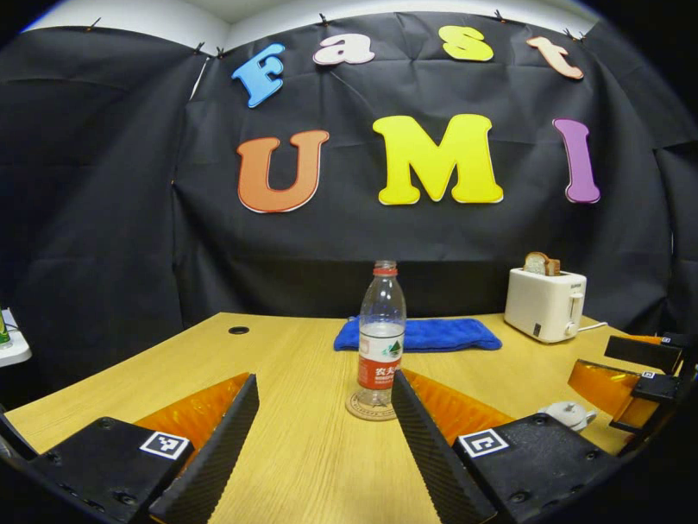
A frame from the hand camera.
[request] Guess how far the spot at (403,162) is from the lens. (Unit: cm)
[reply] about 64.9 cm
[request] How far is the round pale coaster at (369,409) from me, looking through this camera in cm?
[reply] about 29.3 cm
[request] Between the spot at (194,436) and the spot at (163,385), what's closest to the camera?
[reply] the spot at (194,436)
